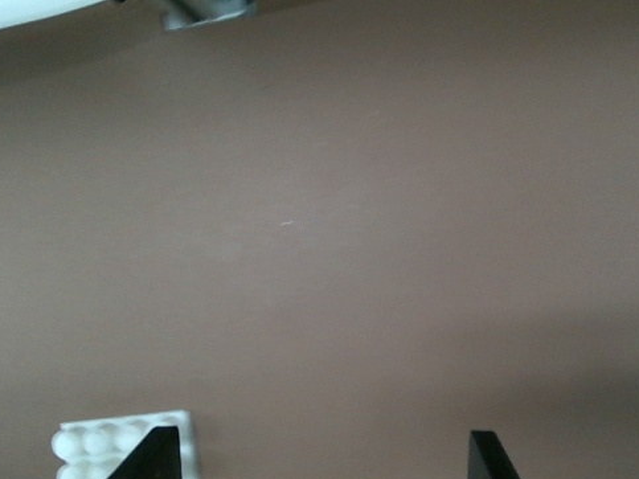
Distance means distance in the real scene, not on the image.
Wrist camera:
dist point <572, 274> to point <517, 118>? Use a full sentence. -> The segment joining point <572, 274> and point <517, 118> has a length of 13.0 cm.
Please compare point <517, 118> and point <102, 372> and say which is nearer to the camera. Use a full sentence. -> Depth-wise, of point <517, 118> and point <102, 372>, the nearer is point <517, 118>.
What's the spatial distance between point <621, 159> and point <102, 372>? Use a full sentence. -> Between point <621, 159> and point <102, 372>, the distance is 48.5 cm.
